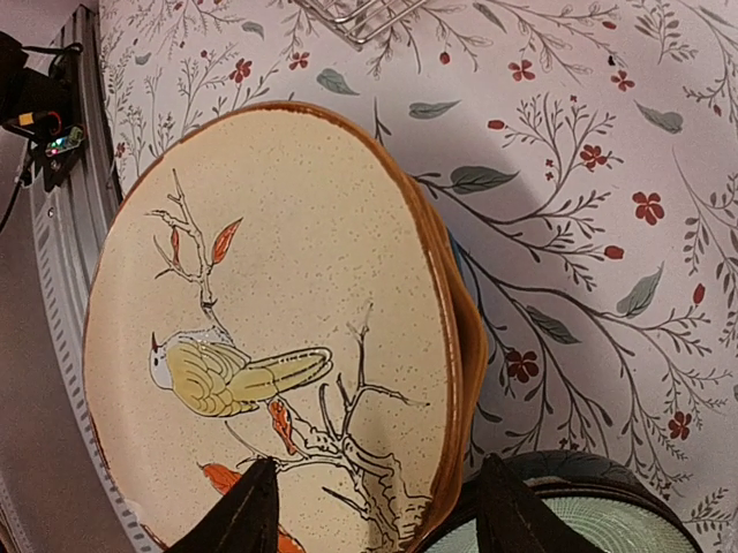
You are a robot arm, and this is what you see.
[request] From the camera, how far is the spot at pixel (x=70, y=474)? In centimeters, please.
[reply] Approx. 26.4 cm.
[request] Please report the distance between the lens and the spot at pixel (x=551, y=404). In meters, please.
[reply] Approx. 0.158 m.
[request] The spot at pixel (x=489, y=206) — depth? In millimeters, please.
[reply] Approx. 175 mm.
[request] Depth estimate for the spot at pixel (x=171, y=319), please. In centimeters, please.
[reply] Approx. 16.4 cm.
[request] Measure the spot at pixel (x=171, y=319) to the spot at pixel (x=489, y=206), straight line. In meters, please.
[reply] Approx. 0.156 m.
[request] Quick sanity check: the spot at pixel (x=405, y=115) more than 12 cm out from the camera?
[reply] Yes.
